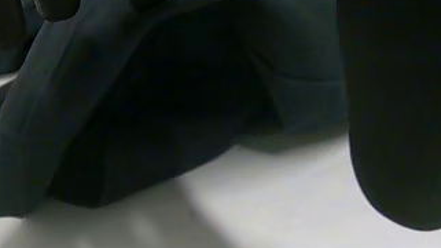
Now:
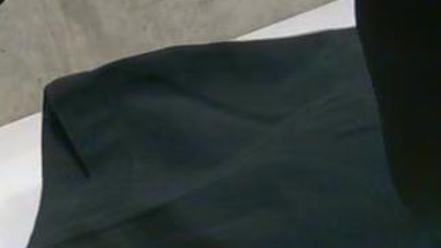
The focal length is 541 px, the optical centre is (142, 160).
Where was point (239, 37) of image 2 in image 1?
out of view
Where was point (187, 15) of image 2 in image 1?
out of view
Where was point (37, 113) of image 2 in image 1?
out of view
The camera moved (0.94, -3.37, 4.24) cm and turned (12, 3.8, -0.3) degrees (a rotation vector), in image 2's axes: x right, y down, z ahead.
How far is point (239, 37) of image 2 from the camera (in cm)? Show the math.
Match in image 1: out of view, so can't triangulate
Depth by eye ~ 76.9 cm
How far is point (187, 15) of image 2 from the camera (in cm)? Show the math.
Match in image 1: out of view, so can't triangulate
Depth by eye ~ 74.5 cm
